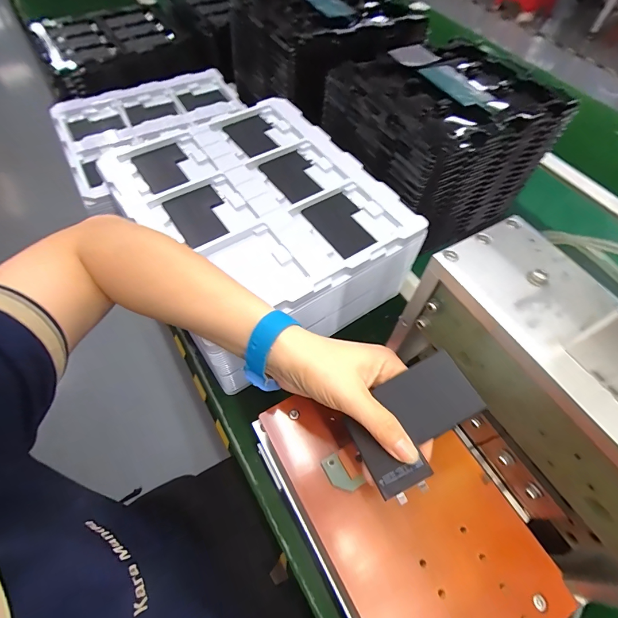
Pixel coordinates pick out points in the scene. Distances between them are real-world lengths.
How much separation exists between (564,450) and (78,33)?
107.8 centimetres

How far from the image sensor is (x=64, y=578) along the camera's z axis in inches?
7.87

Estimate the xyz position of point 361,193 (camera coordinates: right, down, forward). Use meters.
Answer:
(0.065, -0.144, 0.436)

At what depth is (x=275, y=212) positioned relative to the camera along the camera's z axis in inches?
16.04

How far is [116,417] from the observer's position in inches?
28.63

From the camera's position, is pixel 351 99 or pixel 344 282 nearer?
pixel 344 282

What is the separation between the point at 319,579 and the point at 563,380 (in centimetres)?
29.2

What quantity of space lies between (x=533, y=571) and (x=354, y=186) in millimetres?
402

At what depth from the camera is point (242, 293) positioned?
0.931 ft

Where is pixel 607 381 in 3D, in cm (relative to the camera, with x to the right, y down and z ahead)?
(15.6, 3.8, 18.3)

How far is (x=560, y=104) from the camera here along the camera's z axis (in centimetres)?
45.5

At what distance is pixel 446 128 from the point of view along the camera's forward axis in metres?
0.448

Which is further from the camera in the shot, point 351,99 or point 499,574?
point 351,99

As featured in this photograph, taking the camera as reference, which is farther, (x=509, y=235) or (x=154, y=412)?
(x=154, y=412)

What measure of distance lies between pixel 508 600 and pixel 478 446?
3.96 inches

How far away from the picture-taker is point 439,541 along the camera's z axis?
26.1cm

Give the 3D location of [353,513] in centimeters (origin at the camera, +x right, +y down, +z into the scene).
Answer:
(3.6, 16.4, 28.0)

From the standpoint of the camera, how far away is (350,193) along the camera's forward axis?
0.439 m

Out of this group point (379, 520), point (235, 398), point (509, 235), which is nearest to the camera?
point (509, 235)

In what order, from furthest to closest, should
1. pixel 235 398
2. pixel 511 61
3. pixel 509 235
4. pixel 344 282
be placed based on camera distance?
pixel 511 61 > pixel 235 398 > pixel 344 282 > pixel 509 235

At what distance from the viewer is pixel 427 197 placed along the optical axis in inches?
17.32

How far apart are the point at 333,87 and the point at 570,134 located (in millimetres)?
663

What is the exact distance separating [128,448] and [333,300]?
638mm
